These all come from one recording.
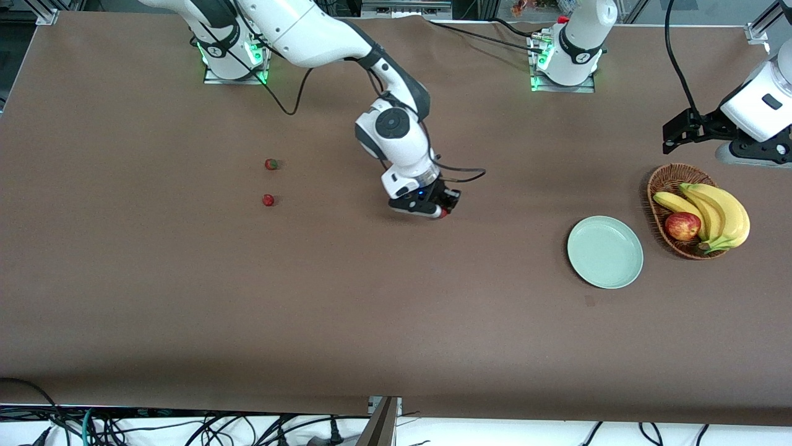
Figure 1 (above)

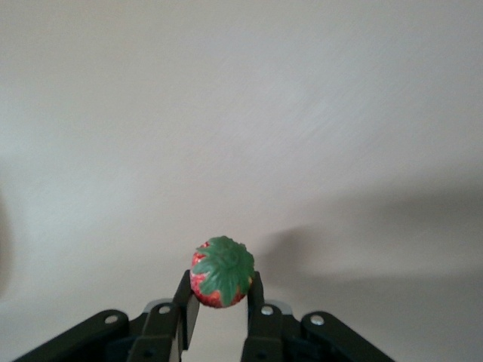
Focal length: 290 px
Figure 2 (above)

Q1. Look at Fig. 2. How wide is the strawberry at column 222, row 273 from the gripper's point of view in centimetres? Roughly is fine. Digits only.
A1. 3

